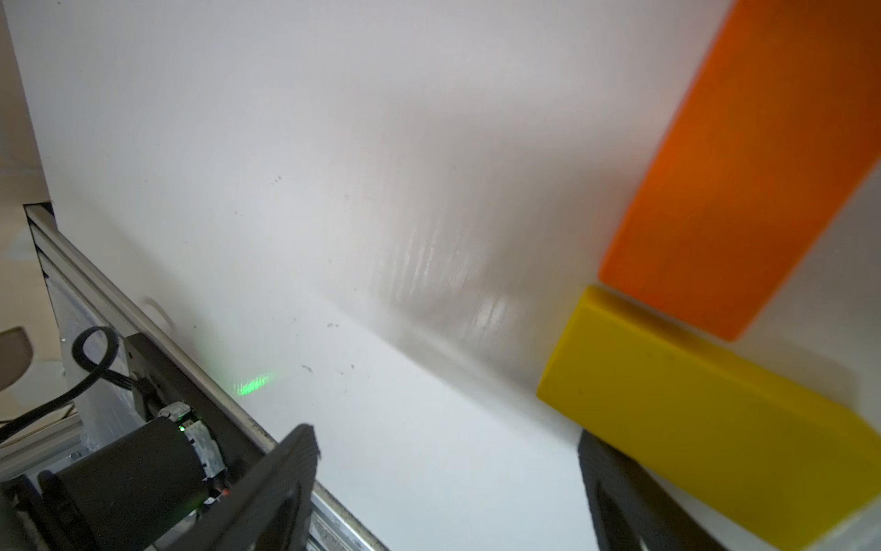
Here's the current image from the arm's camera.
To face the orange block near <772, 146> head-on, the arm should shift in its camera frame up.
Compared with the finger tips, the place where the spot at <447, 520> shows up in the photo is lower.
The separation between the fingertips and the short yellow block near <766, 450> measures 76 millimeters.
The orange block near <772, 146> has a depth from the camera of 55 millimeters.
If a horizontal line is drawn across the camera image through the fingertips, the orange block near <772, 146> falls above it.
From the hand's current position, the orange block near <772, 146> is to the right.
